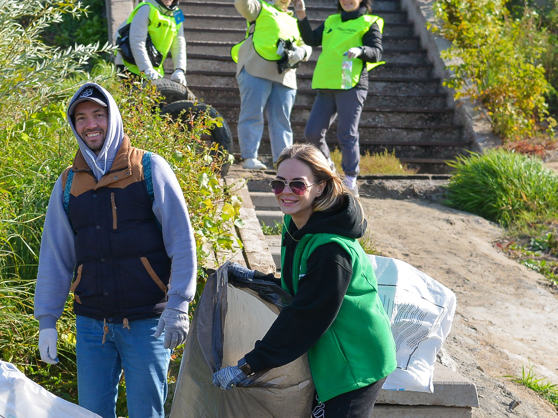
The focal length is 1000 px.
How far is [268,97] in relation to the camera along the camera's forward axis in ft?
27.4

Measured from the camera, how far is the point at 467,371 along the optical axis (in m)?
5.24

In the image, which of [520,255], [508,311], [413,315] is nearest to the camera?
[413,315]

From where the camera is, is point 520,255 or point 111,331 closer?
point 111,331

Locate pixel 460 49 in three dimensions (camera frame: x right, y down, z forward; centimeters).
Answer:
(204, -179, 1174)

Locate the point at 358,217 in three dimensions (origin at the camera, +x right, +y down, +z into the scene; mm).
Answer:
(275, 33, 3537)

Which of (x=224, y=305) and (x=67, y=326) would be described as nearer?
(x=224, y=305)

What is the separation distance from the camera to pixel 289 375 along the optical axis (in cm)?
358

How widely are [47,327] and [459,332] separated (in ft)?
10.0

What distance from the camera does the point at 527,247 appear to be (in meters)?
8.29

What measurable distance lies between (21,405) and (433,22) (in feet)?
32.7

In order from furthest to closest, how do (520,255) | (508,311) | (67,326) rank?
(520,255), (508,311), (67,326)

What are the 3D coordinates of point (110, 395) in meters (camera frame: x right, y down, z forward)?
(-0.64, 0.71, 3.69)

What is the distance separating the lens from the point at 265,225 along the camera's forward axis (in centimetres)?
728

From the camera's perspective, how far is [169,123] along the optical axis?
22.7ft

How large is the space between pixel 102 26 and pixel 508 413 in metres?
8.10

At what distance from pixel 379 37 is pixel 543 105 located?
3.75 meters

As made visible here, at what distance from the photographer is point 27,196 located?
17.9ft

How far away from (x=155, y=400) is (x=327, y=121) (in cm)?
492

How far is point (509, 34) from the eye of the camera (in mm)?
11445

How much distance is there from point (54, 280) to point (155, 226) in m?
0.47

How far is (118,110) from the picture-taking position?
4.09 metres

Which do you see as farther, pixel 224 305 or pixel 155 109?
pixel 155 109
